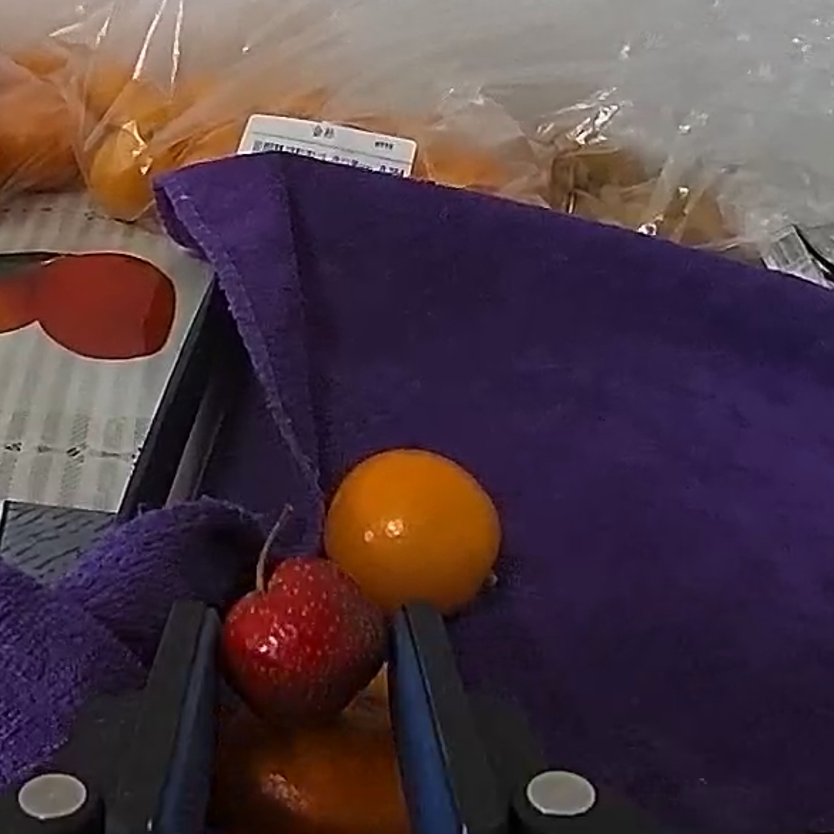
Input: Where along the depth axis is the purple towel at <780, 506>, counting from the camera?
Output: 22 cm.
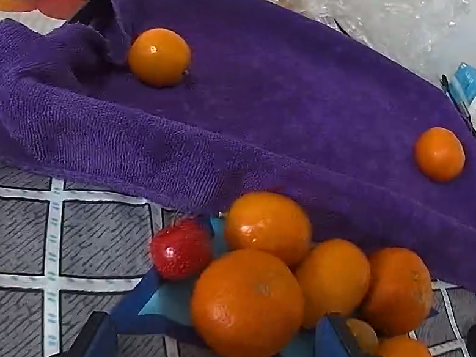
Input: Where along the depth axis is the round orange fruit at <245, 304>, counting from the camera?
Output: 12 cm.
